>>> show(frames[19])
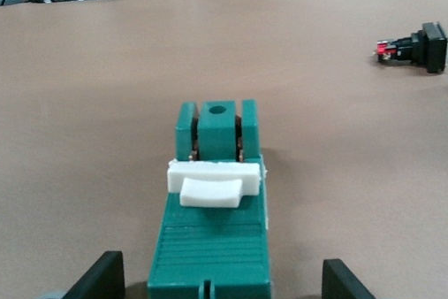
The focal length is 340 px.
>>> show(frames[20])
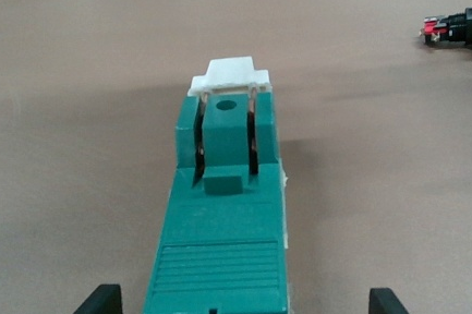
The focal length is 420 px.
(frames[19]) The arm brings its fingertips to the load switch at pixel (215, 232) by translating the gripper 0.1 cm left, 3.1 cm up and 2.9 cm back.
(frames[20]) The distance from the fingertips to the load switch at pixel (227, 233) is 4.0 cm.
